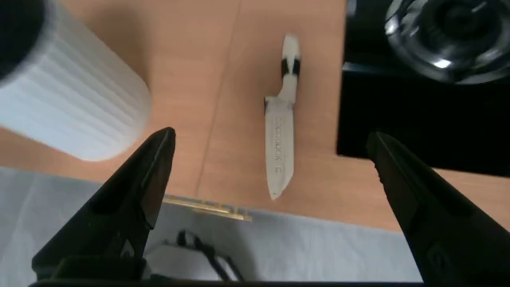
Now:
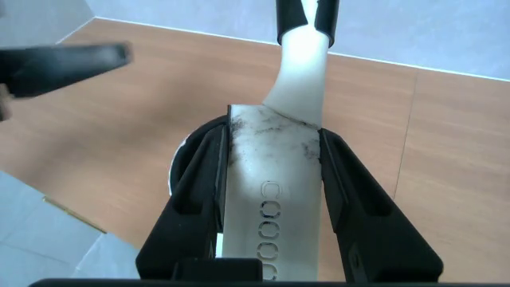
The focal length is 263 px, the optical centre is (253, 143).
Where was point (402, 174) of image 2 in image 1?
[237, 33]
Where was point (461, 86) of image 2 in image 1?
out of view
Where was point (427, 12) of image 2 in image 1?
out of view
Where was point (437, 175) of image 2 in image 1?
[268, 28]
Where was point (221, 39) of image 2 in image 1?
out of view
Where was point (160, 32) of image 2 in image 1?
out of view
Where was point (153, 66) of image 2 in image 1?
out of view
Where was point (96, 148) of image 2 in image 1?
out of view
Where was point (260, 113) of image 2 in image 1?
moved
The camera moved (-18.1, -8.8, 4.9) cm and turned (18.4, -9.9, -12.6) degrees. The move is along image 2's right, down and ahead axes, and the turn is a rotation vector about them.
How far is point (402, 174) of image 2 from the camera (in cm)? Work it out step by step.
Match in image 1: (237, 33)
Lens distortion: small
With the camera's turn undone = (237, 33) rotated by (-18.4, 9.9, 12.6) degrees = (296, 126)
Disparity in x = 296 - 402 = -106 px
Pixels from centre = 296 - 253 = 43 px
Depth = (focal length × move right - pixels from centre × move ahead) / disparity = (263 × (-18.1) - 43 × 4.9) / (-106) = (-4760.3 - 210.7) / (-106) = -4971 / (-106) = 46.9 cm
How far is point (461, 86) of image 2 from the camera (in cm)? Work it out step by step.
Match in image 1: out of view, so can't triangulate
Estimated depth ≈ 55.9 cm
